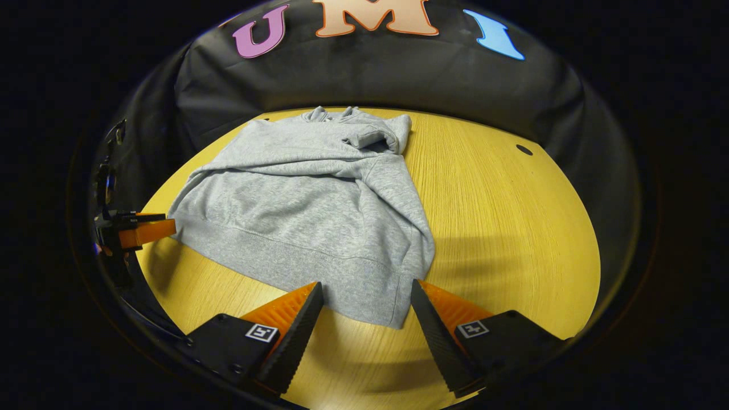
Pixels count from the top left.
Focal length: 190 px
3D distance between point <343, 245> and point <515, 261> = 19.0 centimeters
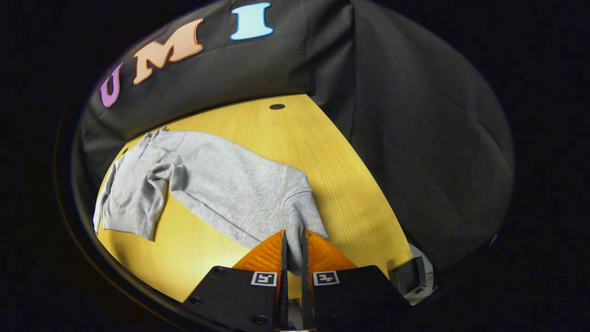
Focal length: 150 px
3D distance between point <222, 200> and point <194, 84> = 57.4 centimeters
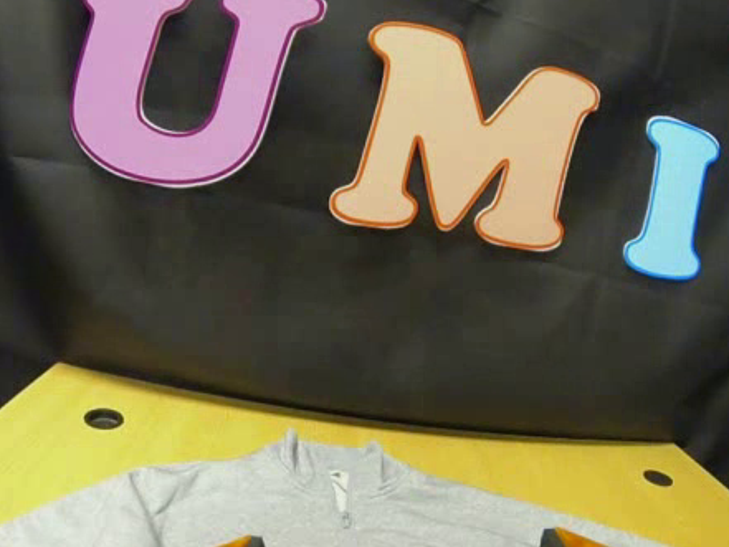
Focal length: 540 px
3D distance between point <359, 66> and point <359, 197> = 18.4 centimeters
